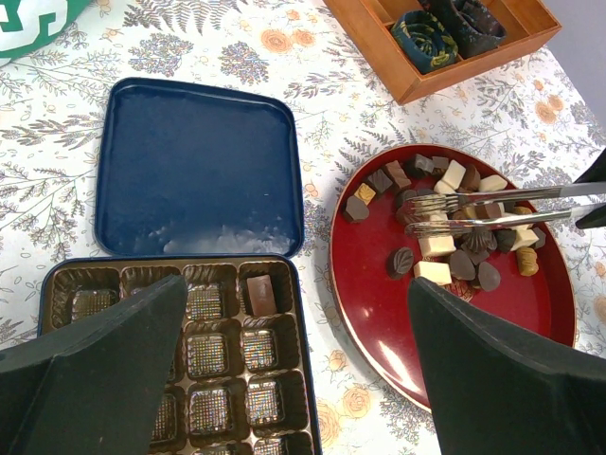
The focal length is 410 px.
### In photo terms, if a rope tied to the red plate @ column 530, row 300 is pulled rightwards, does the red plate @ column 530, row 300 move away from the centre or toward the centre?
Away from the centre.

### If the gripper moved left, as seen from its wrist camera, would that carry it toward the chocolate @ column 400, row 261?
No.

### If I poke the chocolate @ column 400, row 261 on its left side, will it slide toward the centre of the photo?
No.

